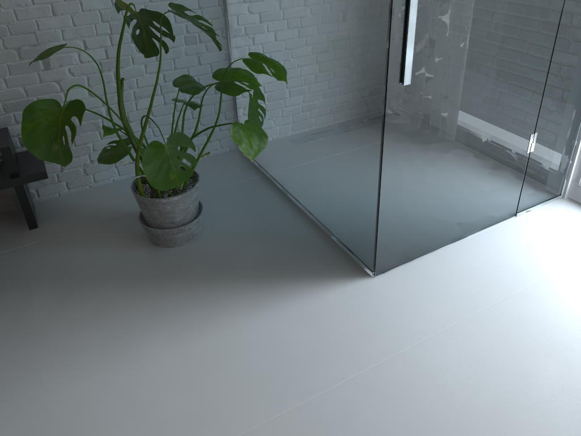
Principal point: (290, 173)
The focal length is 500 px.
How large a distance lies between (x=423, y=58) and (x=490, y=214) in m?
0.96

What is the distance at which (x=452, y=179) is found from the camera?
6.74 feet

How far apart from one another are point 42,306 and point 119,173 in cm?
100

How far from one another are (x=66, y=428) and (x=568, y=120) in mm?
2329

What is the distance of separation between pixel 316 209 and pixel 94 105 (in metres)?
1.28

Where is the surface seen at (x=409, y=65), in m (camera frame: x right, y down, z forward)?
(0.40, -0.36, 1.66)

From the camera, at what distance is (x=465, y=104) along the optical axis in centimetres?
190

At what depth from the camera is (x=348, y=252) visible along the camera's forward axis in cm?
222

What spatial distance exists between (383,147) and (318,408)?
888 millimetres

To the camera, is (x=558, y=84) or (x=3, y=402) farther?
(x=558, y=84)

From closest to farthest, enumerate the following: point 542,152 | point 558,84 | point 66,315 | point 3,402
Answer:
point 3,402, point 66,315, point 558,84, point 542,152

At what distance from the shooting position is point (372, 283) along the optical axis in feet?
6.72

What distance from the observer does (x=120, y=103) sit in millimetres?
2059

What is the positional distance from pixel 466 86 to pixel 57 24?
6.14ft

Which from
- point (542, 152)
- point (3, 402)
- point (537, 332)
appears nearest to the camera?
point (3, 402)

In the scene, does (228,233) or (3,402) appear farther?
(228,233)

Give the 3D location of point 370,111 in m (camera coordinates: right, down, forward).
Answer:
(0.29, -0.22, 1.78)

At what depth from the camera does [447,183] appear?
2048 millimetres

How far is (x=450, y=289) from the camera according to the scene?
2.00 metres

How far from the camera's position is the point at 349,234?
2.17m

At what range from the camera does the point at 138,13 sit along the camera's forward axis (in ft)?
6.85

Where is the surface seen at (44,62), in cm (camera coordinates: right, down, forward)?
(-119, -53, 242)
